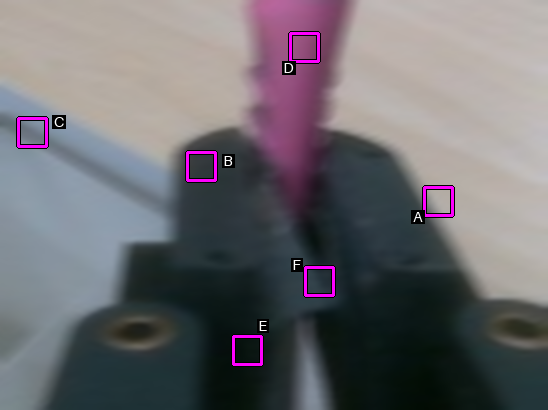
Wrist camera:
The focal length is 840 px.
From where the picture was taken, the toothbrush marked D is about 9.1 centimeters away.
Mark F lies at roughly 8.7 centimeters from the camera.
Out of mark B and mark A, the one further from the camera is mark A.
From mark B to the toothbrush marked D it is 1.8 centimeters.
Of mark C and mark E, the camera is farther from mark C.
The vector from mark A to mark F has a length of 21.5 centimeters.
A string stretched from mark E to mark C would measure 10.2 centimeters.
